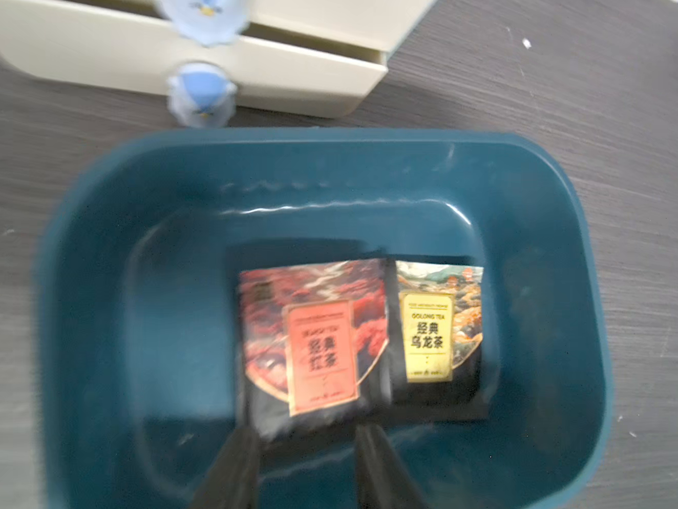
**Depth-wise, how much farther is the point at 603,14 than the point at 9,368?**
205 millimetres

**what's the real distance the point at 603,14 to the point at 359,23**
322 millimetres

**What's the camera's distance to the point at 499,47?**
284 millimetres

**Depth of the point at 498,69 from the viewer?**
281 millimetres

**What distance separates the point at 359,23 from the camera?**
145 millimetres

